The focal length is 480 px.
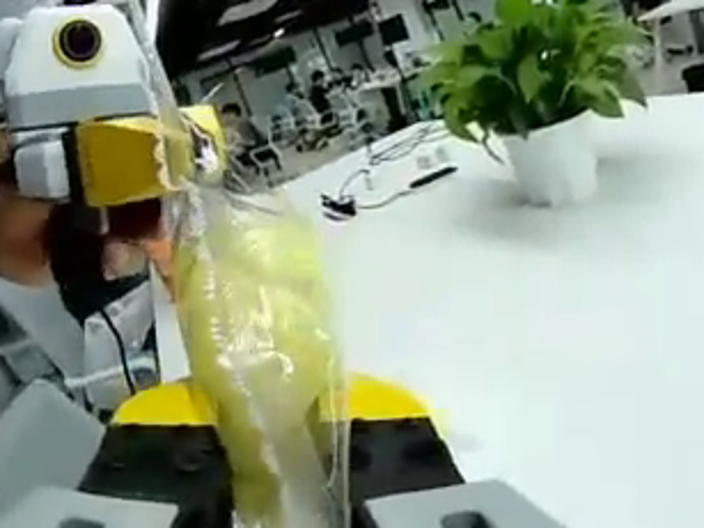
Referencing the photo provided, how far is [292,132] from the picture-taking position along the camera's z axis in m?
5.35

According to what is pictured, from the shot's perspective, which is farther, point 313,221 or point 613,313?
point 313,221

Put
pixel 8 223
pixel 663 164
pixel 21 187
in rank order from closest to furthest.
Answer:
1. pixel 21 187
2. pixel 8 223
3. pixel 663 164

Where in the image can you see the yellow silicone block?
(251, 331)

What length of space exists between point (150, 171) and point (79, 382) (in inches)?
50.57

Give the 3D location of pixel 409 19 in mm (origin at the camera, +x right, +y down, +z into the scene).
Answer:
(755, -2811, 5138)

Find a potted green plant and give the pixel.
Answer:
(537, 90)

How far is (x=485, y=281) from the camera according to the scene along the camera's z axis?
60.3cm

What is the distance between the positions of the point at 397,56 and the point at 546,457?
561.8 cm

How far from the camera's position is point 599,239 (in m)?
0.57

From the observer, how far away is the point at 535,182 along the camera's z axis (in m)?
0.71

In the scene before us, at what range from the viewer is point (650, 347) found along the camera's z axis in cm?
36.9

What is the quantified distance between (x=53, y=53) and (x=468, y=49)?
1.987 feet

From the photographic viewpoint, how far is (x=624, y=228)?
1.829 ft

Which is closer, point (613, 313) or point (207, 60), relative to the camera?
point (613, 313)

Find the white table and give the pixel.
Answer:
[682, 331]

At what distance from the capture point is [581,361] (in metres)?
0.40

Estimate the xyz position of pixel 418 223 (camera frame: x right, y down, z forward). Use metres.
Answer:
(0.122, -0.071, 0.881)

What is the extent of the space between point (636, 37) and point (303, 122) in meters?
5.07

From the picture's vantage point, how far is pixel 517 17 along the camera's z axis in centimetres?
57.5
